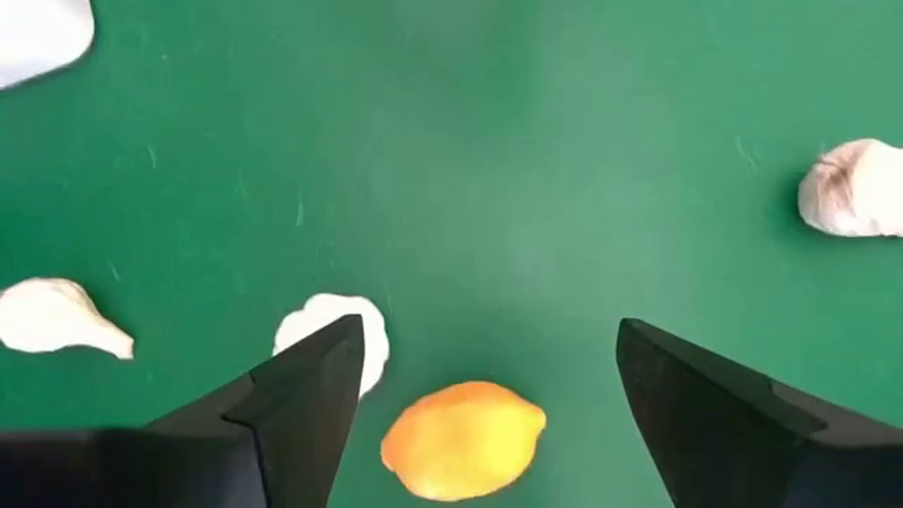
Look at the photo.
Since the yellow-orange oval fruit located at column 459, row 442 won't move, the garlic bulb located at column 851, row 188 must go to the left in the image to meet it.
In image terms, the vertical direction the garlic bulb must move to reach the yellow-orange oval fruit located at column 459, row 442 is down.
